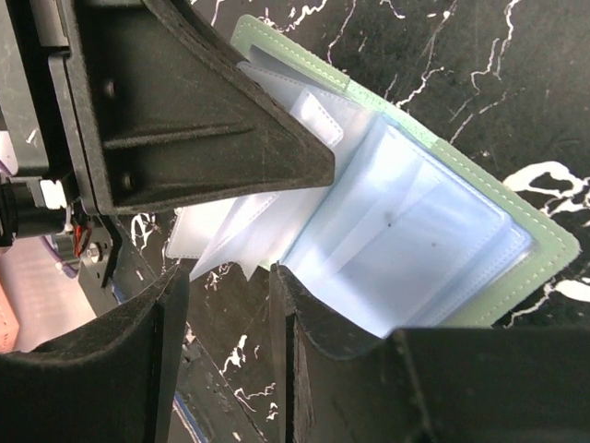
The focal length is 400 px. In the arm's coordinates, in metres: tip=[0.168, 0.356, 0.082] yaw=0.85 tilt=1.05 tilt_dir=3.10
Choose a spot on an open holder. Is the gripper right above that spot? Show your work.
Open holder: pixel (410, 221)
Spot straight below the gripper: (320, 251)
Gap right in the picture ≈ 0.042 m
Gap up in the picture ≈ 0.017 m
Picture right, in the arm's axes = (cos(yaw), sin(yaw)) = (cos(0.85), sin(0.85)) = (0.660, 0.751)
Picture up, in the arm's axes = (-sin(yaw), cos(yaw)) = (-0.751, 0.660)
Move = gap right * picture right + gap up * picture up = 0.042 * (0.660, 0.751) + 0.017 * (-0.751, 0.660) = (0.015, 0.043) m
Goal = tip + move = (0.168, 0.356) + (0.015, 0.043) = (0.183, 0.399) m
Distance to move = sqrt(0.015^2 + 0.043^2) = 0.046 m
Lined up (within 0.02 m)? 0.046 >= 0.02, so no
